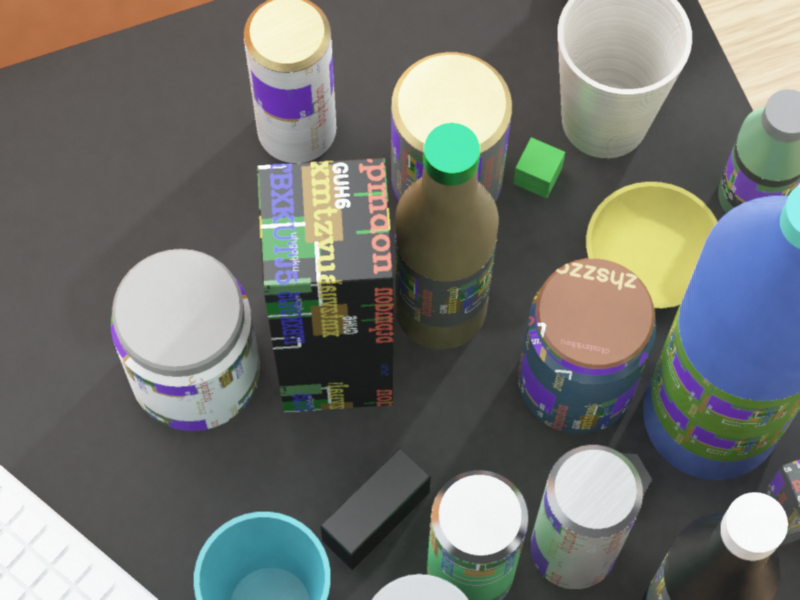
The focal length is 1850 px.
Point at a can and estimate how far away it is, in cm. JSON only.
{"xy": [477, 534], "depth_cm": 100.8}
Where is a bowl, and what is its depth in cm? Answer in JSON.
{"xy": [652, 236], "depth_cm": 121.7}
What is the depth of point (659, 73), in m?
1.209
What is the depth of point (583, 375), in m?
1.075
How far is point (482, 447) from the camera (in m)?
1.167
